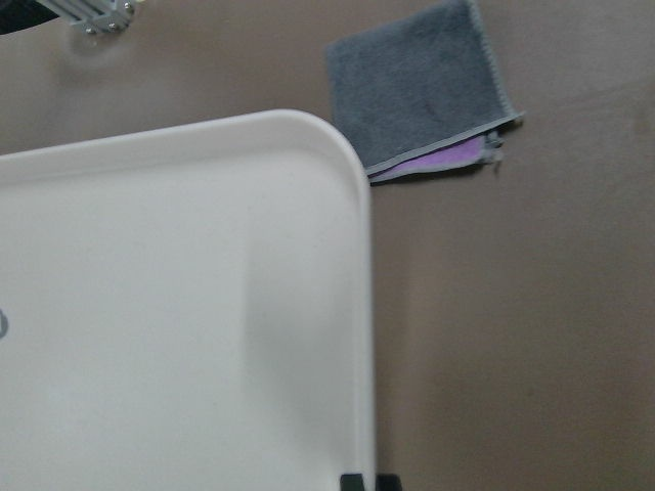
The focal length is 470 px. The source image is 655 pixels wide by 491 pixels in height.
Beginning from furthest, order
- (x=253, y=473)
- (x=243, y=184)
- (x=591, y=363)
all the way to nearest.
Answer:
(x=591, y=363), (x=243, y=184), (x=253, y=473)

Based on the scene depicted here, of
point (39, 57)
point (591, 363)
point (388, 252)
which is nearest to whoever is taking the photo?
point (591, 363)

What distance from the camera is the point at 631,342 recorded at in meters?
0.281

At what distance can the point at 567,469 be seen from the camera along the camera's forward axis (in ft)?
0.933

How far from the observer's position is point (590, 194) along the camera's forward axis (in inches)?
11.95

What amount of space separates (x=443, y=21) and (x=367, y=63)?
0.204 feet

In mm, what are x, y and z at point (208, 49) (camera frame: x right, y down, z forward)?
(-116, -187, 454)

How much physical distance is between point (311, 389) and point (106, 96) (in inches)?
17.17

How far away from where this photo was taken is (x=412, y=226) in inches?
13.68

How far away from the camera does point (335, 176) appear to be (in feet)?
0.685

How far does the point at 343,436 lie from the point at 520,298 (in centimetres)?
17.5

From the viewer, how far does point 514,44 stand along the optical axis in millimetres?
337

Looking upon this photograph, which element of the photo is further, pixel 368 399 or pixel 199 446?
pixel 199 446

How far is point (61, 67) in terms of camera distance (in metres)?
0.540

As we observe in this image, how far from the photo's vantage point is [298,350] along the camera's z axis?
20.3cm

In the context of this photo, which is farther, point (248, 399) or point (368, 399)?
point (248, 399)

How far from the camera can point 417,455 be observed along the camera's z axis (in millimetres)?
321

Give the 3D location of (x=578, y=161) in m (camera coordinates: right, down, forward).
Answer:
(0.163, -0.054, 0.309)

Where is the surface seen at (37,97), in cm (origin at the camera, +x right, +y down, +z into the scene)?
(-34.0, -17.1, 55.0)

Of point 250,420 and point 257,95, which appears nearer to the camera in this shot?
point 250,420

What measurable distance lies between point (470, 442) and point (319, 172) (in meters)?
0.212

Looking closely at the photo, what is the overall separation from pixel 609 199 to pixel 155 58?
1.409ft

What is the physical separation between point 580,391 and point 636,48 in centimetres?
22.2
